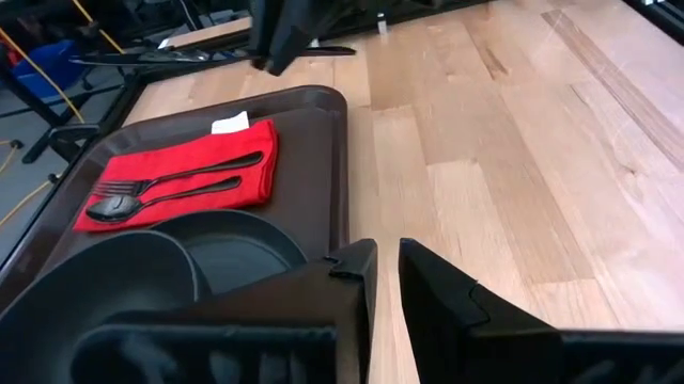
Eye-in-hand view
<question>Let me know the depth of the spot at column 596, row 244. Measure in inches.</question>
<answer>Looks like 9.8 inches.</answer>
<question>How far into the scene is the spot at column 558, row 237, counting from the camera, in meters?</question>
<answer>The depth is 0.260 meters.</answer>
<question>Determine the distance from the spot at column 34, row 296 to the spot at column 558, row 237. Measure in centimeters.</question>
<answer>roughly 37.6 centimeters</answer>
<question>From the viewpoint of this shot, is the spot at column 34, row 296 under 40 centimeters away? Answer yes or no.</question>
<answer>yes</answer>
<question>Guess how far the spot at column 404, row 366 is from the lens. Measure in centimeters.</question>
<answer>22.8 centimeters or so.</answer>
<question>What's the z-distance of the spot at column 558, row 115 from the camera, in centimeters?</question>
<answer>Roughly 33.7 centimeters.</answer>
